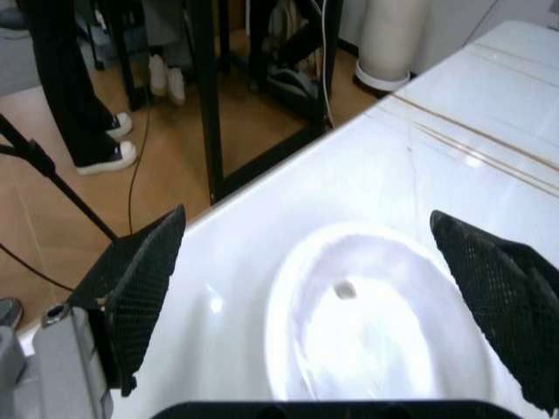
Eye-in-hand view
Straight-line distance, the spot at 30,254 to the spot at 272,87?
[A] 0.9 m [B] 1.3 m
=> B
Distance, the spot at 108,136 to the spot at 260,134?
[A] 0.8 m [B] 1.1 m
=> A
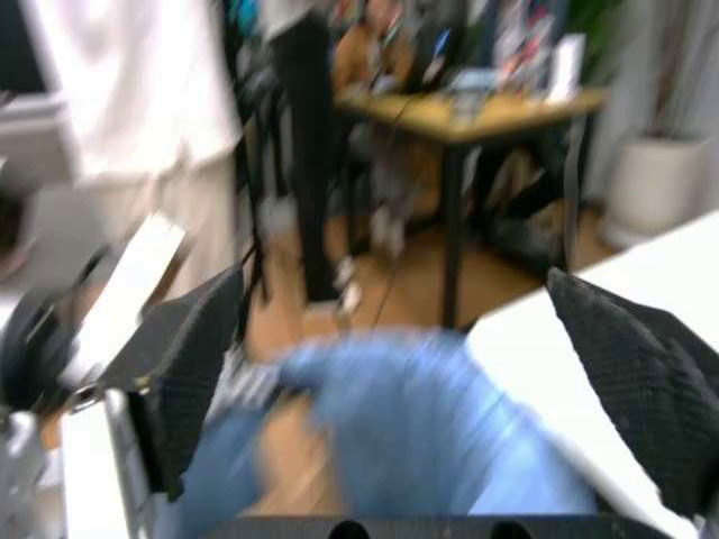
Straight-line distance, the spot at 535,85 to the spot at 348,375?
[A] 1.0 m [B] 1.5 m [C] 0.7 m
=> B
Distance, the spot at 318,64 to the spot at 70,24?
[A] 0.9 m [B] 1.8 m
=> A
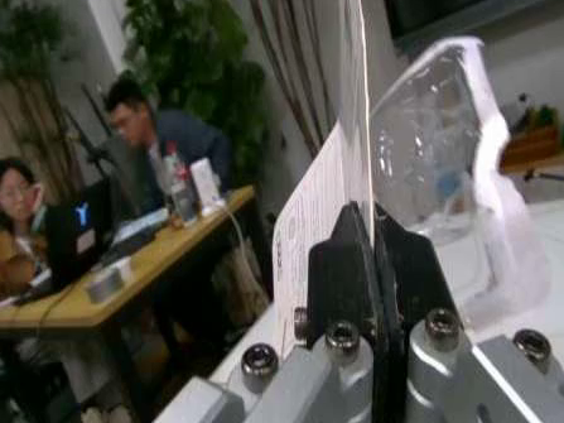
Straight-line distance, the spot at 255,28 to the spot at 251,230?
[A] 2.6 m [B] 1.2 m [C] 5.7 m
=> B
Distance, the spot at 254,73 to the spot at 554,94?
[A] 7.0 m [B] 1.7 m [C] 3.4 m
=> B
